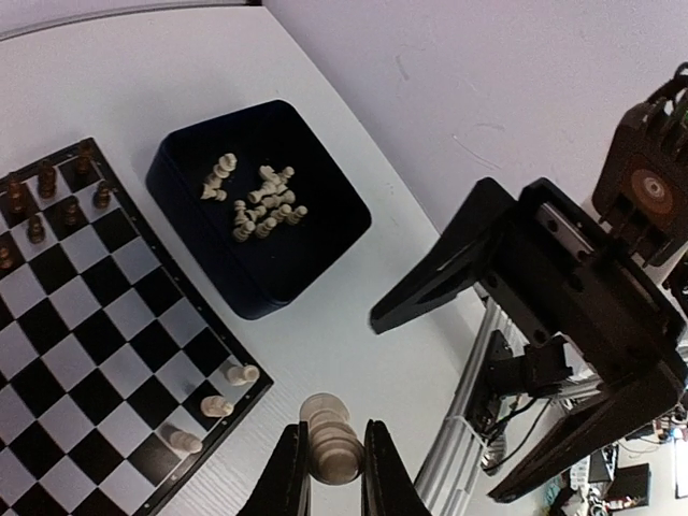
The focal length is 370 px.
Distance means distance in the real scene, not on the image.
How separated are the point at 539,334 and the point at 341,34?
584 millimetres

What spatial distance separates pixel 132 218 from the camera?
0.923ft

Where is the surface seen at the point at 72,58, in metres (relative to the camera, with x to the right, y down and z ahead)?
(-0.289, -0.215, 0.294)

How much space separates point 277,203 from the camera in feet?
1.30

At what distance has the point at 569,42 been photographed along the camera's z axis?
0.39 metres

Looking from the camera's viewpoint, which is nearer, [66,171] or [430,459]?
[66,171]

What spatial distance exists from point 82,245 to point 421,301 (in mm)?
255

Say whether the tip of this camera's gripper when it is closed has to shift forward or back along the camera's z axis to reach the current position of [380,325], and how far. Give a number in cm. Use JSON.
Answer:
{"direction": "forward", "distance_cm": 5.4}

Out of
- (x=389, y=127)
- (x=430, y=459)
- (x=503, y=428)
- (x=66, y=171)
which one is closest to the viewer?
(x=66, y=171)

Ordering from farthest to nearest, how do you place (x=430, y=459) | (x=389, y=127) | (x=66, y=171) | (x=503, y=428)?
(x=389, y=127), (x=503, y=428), (x=430, y=459), (x=66, y=171)

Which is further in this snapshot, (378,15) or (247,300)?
(378,15)

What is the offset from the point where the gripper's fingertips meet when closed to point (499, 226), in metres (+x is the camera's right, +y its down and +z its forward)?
(0.073, -0.064, 0.057)

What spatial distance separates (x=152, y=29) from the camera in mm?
381

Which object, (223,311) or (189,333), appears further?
(223,311)

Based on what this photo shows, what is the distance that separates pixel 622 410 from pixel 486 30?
538 millimetres

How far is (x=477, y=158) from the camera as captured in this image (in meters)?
0.56

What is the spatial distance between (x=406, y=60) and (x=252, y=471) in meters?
0.60

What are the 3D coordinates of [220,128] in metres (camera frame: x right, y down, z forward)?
(-0.117, -0.128, 0.352)

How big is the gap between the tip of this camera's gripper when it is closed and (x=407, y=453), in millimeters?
370

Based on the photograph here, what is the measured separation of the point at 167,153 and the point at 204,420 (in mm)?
235

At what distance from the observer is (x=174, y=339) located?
0.27 meters

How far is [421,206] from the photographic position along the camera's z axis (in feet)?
2.14

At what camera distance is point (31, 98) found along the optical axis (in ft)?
0.83

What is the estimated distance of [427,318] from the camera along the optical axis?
1.688 feet

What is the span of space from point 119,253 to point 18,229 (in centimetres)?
8.9

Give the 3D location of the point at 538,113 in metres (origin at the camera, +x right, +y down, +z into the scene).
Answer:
(0.310, -0.211, 0.469)

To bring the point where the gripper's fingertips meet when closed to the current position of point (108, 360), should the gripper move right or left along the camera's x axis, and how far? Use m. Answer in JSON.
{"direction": "left", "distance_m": 0.167}
